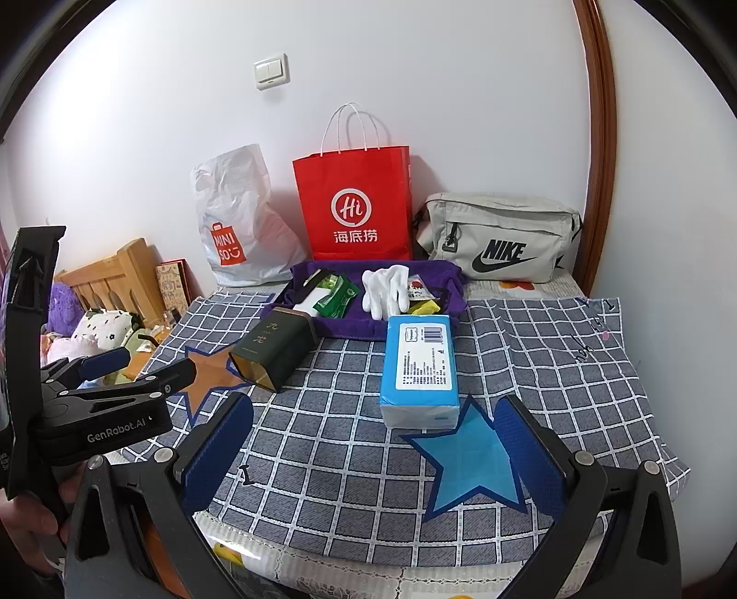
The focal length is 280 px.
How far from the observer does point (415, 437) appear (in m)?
0.315

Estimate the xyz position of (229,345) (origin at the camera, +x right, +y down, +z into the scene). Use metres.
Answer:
(-0.272, 0.060, 0.482)

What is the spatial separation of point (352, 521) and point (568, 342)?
43.3 cm

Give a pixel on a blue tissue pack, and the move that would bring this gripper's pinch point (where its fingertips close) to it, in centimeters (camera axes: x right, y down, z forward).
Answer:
[419, 367], offset (5.3, 2.8, 20.4)

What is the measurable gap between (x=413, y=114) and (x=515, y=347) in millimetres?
536

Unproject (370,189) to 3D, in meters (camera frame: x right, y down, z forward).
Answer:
(-0.008, -0.249, 0.532)

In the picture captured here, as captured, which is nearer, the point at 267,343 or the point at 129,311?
the point at 267,343

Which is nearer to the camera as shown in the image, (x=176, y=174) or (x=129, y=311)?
(x=176, y=174)

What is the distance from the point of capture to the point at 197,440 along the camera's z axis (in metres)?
0.072

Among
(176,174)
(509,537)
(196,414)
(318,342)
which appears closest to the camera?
(509,537)

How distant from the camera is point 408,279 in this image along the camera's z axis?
0.534 m

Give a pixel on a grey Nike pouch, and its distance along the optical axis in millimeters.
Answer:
[496,238], 528 millimeters

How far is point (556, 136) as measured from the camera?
0.481 m

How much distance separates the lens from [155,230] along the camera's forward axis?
0.783 meters

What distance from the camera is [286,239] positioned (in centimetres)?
61.2

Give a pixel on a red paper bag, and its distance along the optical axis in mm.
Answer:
[355, 207], 559 mm

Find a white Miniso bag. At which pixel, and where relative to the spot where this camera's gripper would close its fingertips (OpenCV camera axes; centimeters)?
[240, 221], offset (-27.8, -22.7, 39.1)

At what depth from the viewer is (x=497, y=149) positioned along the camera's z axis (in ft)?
1.766

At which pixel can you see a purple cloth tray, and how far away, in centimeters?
(350, 327), 45.5 centimeters

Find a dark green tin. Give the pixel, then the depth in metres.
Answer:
(273, 349), 0.375 metres

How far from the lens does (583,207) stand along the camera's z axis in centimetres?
56.6

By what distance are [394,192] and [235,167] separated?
1.075 ft

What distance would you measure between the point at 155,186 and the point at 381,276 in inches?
33.93
